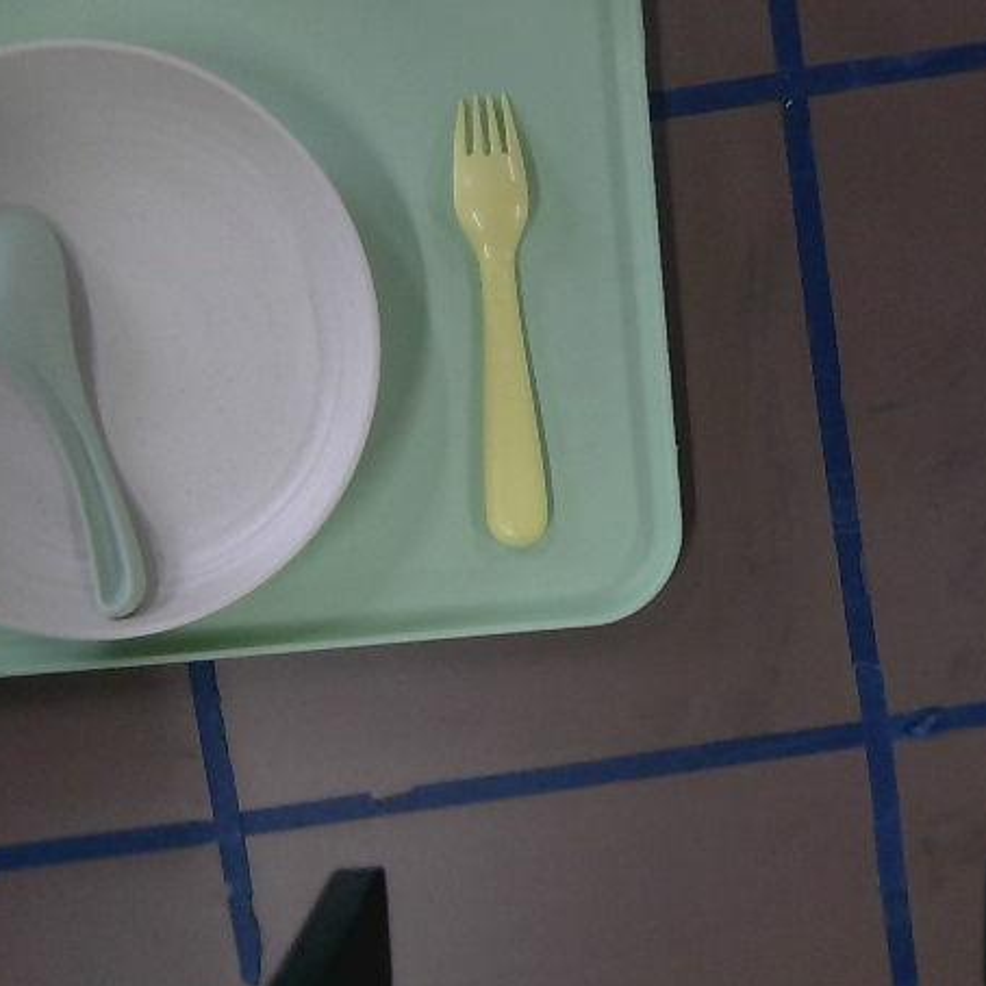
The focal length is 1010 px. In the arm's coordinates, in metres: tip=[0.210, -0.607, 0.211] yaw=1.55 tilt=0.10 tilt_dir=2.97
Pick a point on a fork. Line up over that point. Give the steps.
Fork: pixel (487, 157)
Going straight down, the gripper lands at: (636, 679)
Gap right in the picture ≈ -0.047 m
Gap up in the picture ≈ 0.187 m
Picture right, in the arm's axes = (cos(yaw), sin(yaw)) = (cos(1.55), sin(1.55)) = (0.021, 1.000)
Picture up, in the arm's axes = (-sin(yaw), cos(yaw)) = (-1.000, 0.021)
Move = gap right × picture right + gap up × picture up = -0.047 × (0.021, 1.000) + 0.187 × (-1.000, 0.021) = (-0.188, -0.043) m
Target = tip + move = (0.210, -0.607) + (-0.188, -0.043) = (0.022, -0.650) m
Length of the move = √((-0.188)² + (-0.043)²) = 0.193 m
Lined up before the move (within 0.02 m)? 0.193 ≥ 0.02, so no
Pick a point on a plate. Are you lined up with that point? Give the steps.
Plate: pixel (226, 320)
Going straight down, the gripper lands at: (636, 679)
Gap right in the picture ≈ -0.142 m
Gap up in the picture ≈ 0.134 m
Picture right, in the arm's axes = (cos(yaw), sin(yaw)) = (cos(1.55), sin(1.55)) = (0.021, 1.000)
Picture up, in the arm's axes = (-sin(yaw), cos(yaw)) = (-1.000, 0.021)
Move = gap right × picture right + gap up × picture up = -0.142 × (0.021, 1.000) + 0.134 × (-1.000, 0.021) = (-0.137, -0.139) m
Target = tip + move = (0.210, -0.607) + (-0.137, -0.139) = (0.073, -0.746) m
Length of the move = √((-0.137)² + (-0.139)²) = 0.195 m
Lined up (within 0.02 m)? 0.195 ≥ 0.02, so no
